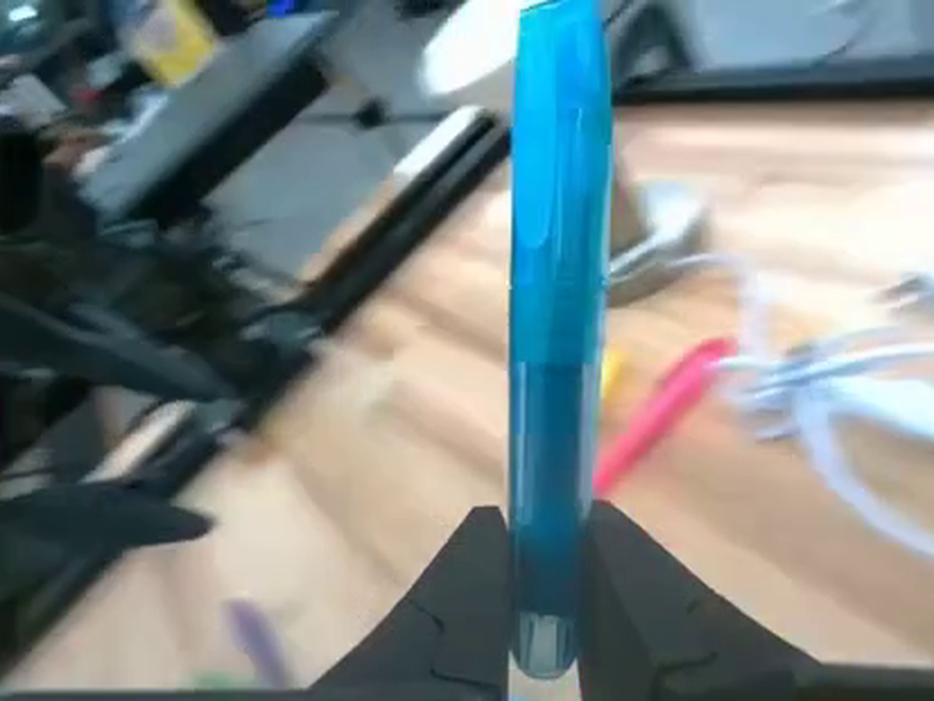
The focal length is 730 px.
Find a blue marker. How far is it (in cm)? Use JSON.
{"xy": [564, 89], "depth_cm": 8.1}
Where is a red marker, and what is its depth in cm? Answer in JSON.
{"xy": [688, 376], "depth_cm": 36.5}
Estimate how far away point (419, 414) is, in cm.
49.1
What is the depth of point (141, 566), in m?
0.576
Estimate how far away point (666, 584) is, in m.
0.078
